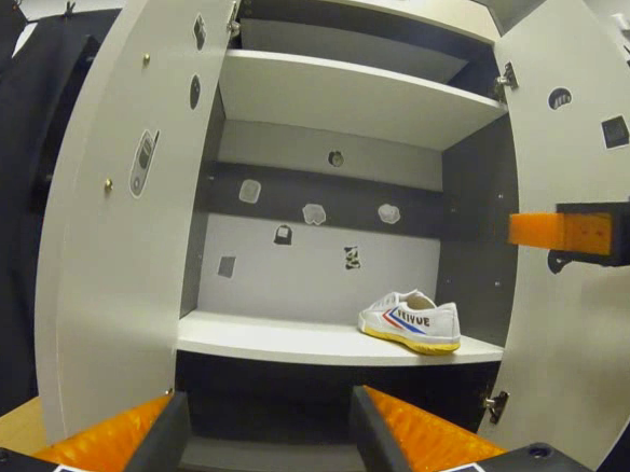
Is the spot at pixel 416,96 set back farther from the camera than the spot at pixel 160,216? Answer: yes
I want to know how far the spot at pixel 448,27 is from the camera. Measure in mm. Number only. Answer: 499
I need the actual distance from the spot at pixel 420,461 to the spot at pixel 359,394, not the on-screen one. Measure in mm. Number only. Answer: 57
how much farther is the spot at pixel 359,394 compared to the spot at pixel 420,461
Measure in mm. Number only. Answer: 55
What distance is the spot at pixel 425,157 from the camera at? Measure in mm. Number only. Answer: 741
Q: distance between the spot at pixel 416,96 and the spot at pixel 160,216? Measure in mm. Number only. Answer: 466
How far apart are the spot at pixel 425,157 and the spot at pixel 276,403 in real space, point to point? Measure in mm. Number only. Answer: 705
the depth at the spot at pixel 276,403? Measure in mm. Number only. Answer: 679
